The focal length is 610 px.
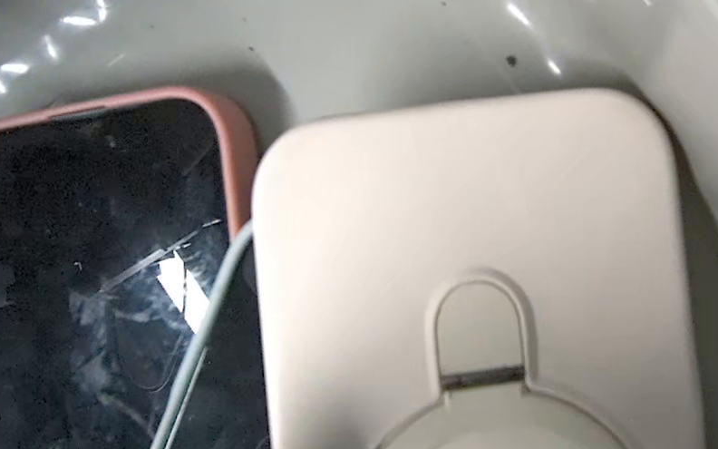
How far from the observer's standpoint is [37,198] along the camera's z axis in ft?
0.500

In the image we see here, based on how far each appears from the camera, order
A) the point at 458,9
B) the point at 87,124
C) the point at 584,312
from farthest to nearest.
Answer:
the point at 87,124
the point at 458,9
the point at 584,312

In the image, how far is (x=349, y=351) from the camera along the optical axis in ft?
0.334

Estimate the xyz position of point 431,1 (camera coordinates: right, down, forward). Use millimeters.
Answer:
(15, -44, 125)

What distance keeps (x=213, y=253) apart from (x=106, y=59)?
0.053 m

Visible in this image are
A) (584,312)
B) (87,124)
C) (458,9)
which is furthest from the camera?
(87,124)

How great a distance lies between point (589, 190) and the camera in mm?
94

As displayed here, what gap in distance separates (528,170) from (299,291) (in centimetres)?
4.0

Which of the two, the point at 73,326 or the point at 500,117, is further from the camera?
the point at 73,326

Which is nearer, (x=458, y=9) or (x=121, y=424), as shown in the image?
(x=458, y=9)

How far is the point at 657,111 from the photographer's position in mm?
102

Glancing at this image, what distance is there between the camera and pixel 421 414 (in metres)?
0.099

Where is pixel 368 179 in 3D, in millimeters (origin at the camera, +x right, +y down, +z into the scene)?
(2, -7, 102)

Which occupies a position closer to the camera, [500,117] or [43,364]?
[500,117]

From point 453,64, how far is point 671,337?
0.066 m

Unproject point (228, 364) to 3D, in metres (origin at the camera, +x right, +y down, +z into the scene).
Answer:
(-0.023, 0.024, 0.132)

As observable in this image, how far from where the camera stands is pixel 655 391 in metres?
0.091

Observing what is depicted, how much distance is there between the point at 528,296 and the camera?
0.096 meters

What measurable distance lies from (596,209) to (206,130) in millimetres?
80

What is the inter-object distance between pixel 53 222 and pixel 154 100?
0.110ft

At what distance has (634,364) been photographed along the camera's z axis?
9.1cm

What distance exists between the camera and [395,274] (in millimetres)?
101
